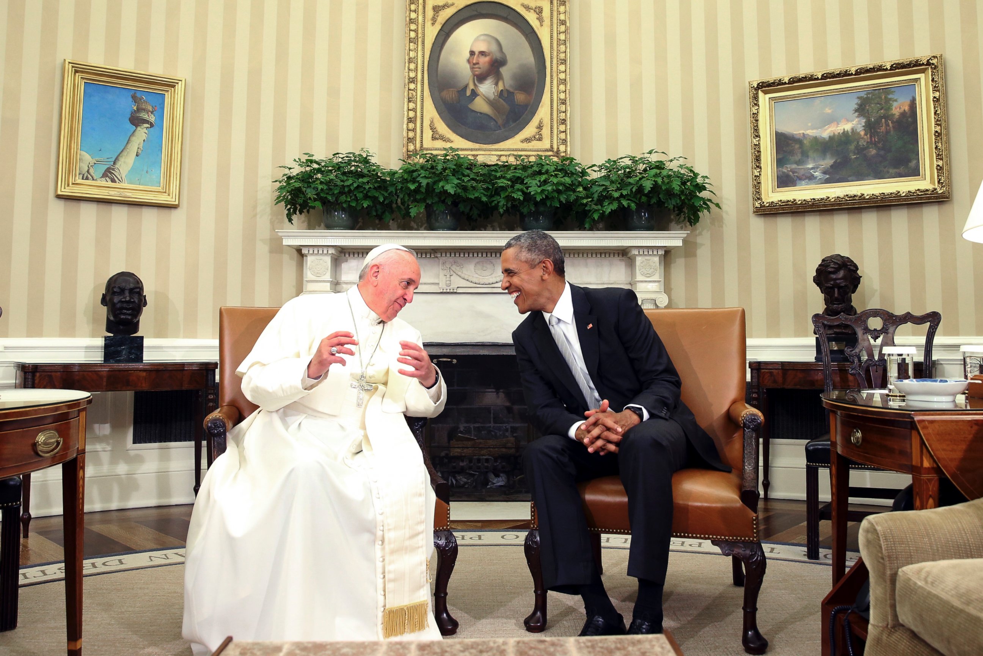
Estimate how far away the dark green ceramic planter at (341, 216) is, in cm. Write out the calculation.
Edge pixels: (322, 217), (359, 217)
Real size ≈ 25.0 cm
Size in pixels = 359 - 322 = 37 px
Focal length ≈ 670 px
Depth = focal length * real size / size in pixels = 670 * 25.0 / 37 = 452.7 cm
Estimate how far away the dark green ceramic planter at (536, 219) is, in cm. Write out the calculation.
Edge pixels: (522, 218), (553, 218)
Real size ≈ 21.1 cm
Size in pixels = 553 - 522 = 31 px
Depth = focal length * real size / size in pixels = 670 * 21.1 / 31 = 456.0 cm
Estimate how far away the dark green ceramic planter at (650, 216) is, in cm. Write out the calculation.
Edge pixels: (622, 218), (672, 218)
Real size ≈ 33.9 cm
Size in pixels = 672 - 622 = 50 px
Depth = focal length * real size / size in pixels = 670 * 33.9 / 50 = 454.3 cm
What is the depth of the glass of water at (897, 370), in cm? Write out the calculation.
Edge pixels: (896, 345), (896, 395)
Real size ≈ 17.9 cm
Size in pixels = 395 - 345 = 50 px
Depth = focal length * real size / size in pixels = 670 * 17.9 / 50 = 239.9 cm
